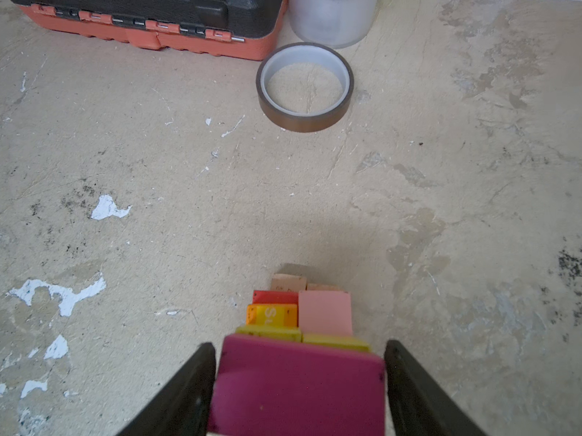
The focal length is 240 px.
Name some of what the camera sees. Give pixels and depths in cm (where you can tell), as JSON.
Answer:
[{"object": "flat pink square", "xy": [324, 315], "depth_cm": 13.6}, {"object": "black case", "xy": [147, 23], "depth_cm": 23.3}, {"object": "clear roll", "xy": [330, 18]}, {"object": "top magenta block", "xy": [298, 385], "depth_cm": 8.6}, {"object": "table", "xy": [442, 189], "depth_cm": 20.8}, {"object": "brown tape ring", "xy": [305, 88]}]

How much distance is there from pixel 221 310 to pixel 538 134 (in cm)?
31.8

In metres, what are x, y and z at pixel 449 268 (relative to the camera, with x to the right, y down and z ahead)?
(0.122, 0.037, 0.186)

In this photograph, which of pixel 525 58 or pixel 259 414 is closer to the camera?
pixel 259 414

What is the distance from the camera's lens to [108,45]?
270mm

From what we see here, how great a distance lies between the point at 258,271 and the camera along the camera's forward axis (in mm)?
188

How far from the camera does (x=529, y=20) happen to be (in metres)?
0.276

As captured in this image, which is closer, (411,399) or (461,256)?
(411,399)

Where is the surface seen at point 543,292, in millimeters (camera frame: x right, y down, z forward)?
(190, 52, 179)

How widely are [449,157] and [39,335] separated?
346 mm

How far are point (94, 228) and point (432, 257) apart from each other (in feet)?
0.884

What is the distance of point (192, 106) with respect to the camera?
241 millimetres

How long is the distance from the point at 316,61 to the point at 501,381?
293 millimetres

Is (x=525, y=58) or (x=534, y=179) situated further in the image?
(x=525, y=58)

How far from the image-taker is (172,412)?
0.069 metres

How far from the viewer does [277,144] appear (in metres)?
0.225

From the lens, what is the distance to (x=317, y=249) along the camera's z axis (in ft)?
0.633

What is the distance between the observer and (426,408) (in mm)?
60
